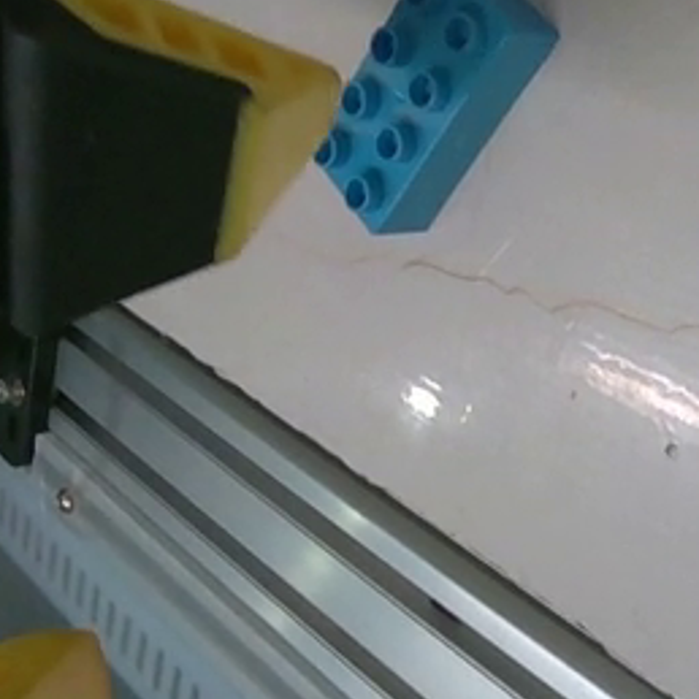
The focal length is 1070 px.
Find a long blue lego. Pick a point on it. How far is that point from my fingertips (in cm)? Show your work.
Where the fingertips would meet: pixel (446, 684), depth ~ 9.4 cm
Long blue lego: pixel (464, 44), depth ~ 23.6 cm
Ahead = object depth - fingertip depth = 23.6 - 9.4 = 14.2 cm
Right of the fingertips ~ 0.6 cm
Down from the fingertips ~ -9.1 cm
Distance = sqrt(ahead**2 + right**2 + down**2) = sqrt(14.2**2 + 0.6**2 + (-9.1)**2) = 16.9 cm
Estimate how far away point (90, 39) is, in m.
0.154
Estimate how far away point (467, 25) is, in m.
0.234
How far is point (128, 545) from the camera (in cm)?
39.4
